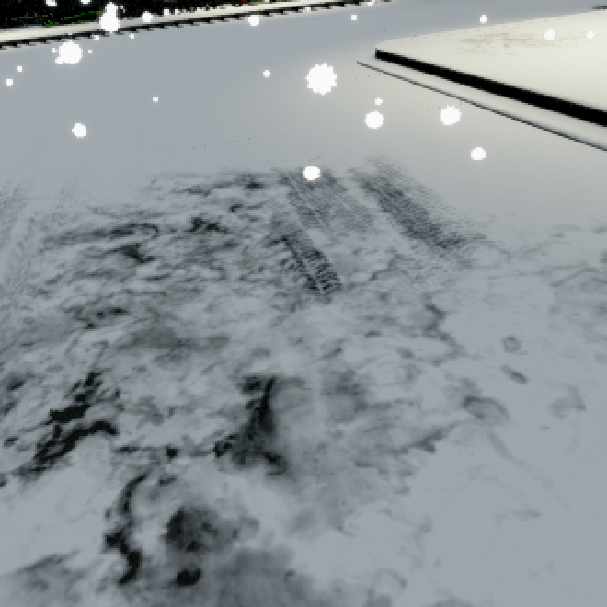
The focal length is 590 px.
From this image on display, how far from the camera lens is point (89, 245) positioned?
16.4 feet

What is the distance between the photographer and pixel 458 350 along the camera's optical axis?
3.33 metres

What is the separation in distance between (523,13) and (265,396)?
1790 cm

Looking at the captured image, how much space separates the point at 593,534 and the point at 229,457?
150cm

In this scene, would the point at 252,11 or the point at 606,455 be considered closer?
the point at 606,455

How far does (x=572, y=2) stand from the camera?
18.3 meters

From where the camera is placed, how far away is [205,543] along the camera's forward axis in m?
2.44

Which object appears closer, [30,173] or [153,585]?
[153,585]

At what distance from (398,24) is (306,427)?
57.4ft

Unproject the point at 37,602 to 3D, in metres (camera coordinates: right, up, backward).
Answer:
(-0.97, -1.07, -2.30)

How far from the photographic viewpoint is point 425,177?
567cm

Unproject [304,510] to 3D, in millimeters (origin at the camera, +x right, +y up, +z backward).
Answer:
(1, -824, -2542)

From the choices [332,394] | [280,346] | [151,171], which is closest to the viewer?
[332,394]

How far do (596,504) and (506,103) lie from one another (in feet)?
20.9

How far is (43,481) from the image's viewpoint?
2.80m

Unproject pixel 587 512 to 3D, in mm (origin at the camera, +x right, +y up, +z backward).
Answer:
(1087, -780, -2404)

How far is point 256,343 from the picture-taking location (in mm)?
3549

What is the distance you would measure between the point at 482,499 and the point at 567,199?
3.30 m

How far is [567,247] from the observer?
165 inches

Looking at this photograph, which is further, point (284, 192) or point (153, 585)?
point (284, 192)

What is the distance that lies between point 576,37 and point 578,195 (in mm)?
7518

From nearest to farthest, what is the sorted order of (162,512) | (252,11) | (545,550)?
(545,550) → (162,512) → (252,11)

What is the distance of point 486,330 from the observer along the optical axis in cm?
347
